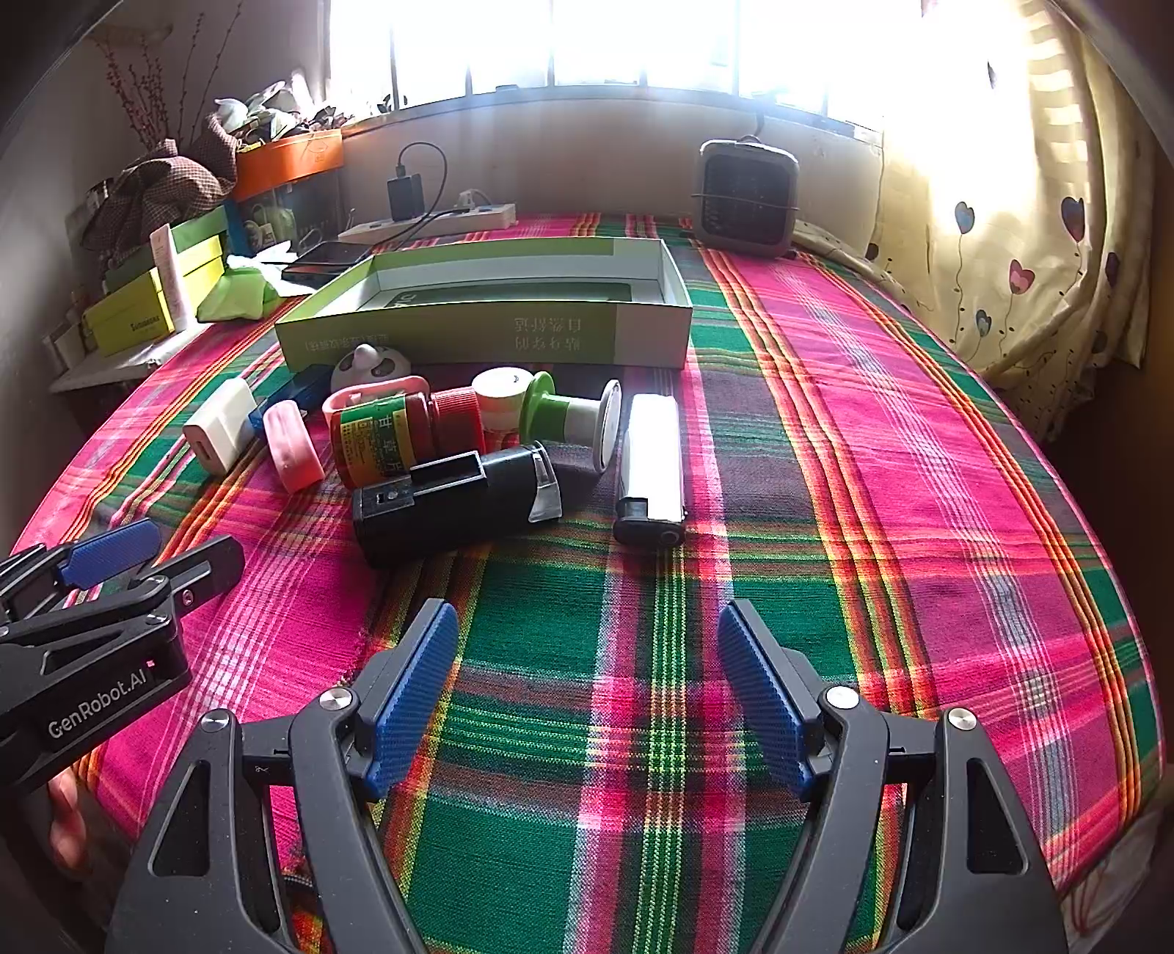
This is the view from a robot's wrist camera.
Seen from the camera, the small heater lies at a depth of 385 millimeters.
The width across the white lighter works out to 22 millimeters.
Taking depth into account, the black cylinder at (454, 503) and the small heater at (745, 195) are 461 millimeters apart.
